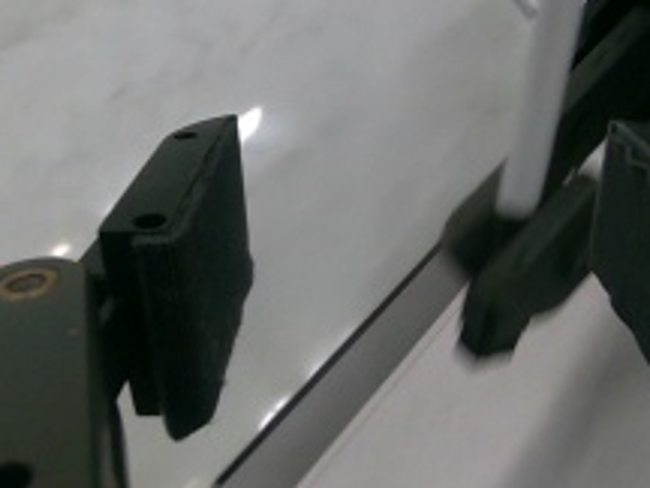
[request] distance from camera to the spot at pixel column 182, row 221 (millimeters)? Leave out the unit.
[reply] 82
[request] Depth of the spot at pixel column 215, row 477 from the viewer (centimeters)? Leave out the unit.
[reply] 21
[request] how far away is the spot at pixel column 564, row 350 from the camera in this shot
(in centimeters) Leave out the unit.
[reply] 26
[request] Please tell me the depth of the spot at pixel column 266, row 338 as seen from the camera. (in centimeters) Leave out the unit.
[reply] 23
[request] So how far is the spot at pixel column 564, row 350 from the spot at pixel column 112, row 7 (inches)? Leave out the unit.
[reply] 9
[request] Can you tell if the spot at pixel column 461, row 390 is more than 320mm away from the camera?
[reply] no
